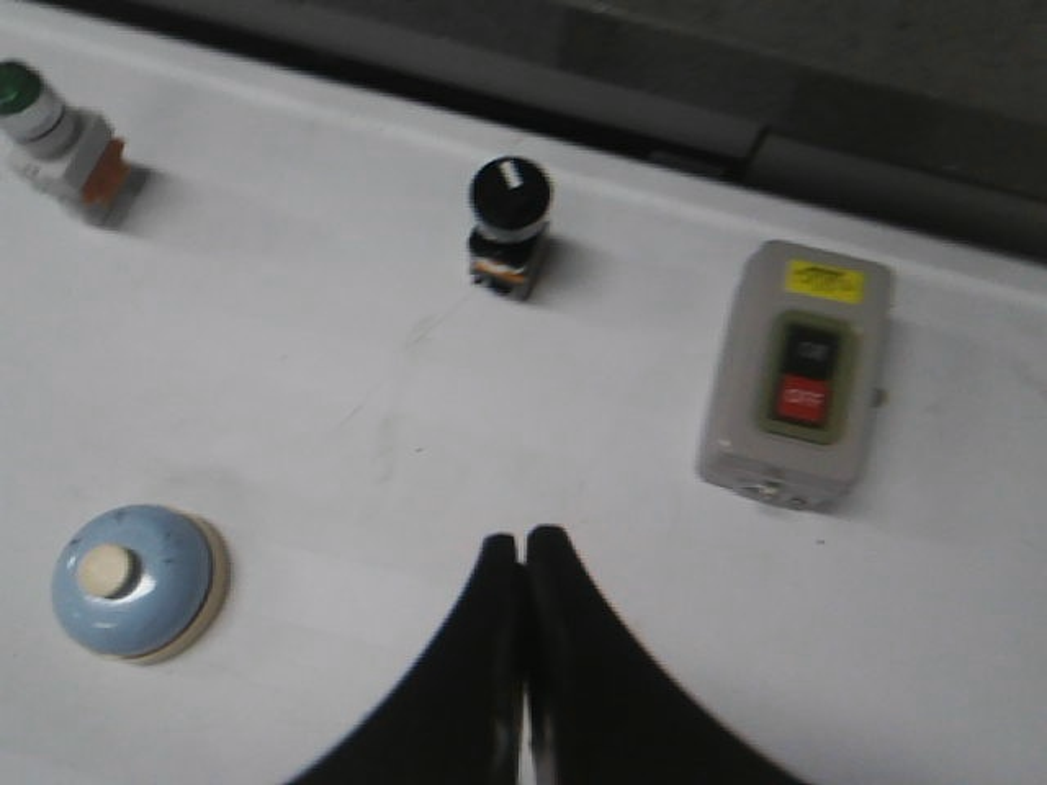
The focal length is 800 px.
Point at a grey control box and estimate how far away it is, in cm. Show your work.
Location: (797, 393)
Endpoints: (770, 503), (830, 252)
Apparent size = sqrt((830 - 770)**2 + (503 - 252)**2) = 258 px
Real size ~ 10.9 cm
Depth = focal length * real size / apparent size = 800 * 10.9 / 258 = 33.8 cm
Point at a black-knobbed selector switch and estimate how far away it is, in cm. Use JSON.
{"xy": [511, 192], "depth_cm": 33.4}
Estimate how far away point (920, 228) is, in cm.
41.0
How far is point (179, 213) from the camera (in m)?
0.401
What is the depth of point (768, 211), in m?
0.406
